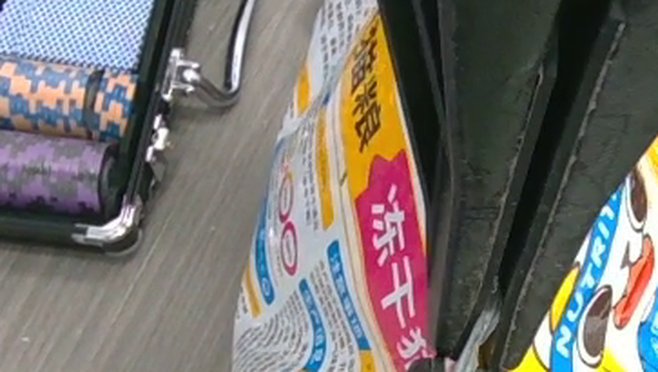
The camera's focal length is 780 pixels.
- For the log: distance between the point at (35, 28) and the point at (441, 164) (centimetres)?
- approximately 39.3 cm
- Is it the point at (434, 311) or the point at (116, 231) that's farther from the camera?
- the point at (116, 231)
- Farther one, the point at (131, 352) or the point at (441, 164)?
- the point at (131, 352)
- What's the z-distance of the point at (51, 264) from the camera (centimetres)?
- approximately 43.9 cm
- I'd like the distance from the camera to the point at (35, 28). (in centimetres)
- approximately 47.7 cm
